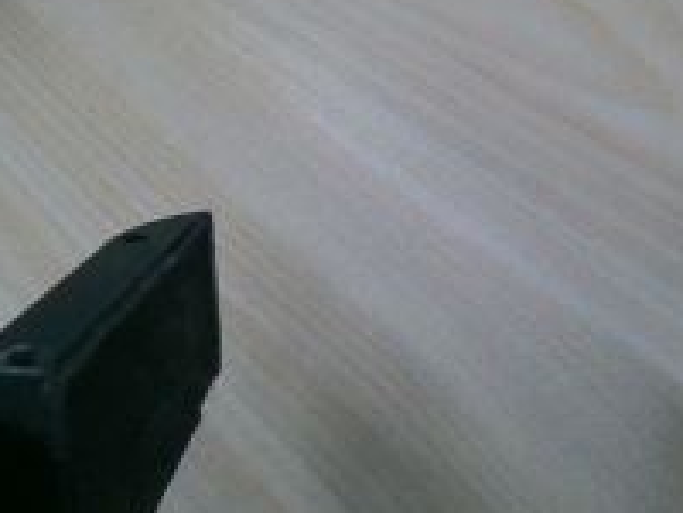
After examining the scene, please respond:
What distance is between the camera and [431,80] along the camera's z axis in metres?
0.152

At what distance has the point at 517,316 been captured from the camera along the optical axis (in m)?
0.127

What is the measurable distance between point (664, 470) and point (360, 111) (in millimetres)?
87

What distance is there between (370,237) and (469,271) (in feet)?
0.064

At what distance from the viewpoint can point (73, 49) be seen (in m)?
0.167

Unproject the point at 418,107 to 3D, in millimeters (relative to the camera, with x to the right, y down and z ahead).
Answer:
(16, -30, 149)

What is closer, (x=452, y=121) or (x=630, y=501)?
(x=630, y=501)

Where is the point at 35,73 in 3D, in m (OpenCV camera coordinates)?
(-0.065, -0.039, 0.165)

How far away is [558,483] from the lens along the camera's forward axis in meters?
0.114

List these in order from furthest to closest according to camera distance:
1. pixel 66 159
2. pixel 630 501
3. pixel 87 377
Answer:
1. pixel 66 159
2. pixel 630 501
3. pixel 87 377

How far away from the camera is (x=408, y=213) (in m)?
0.139

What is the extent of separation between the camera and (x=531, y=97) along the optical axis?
147mm

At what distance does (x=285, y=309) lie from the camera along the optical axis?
0.134 metres

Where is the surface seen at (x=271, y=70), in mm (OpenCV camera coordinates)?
(-14, -40, 158)

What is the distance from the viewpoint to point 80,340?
0.067 meters

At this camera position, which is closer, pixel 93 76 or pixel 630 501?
pixel 630 501

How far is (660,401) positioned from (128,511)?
0.273 feet

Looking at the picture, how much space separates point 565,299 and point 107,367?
0.083 meters

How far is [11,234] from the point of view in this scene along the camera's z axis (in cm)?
14.8

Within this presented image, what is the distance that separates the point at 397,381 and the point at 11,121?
0.319 feet

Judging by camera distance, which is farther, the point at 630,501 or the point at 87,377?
the point at 630,501

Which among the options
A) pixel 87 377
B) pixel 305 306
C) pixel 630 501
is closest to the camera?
pixel 87 377

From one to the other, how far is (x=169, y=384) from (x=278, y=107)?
0.083 m
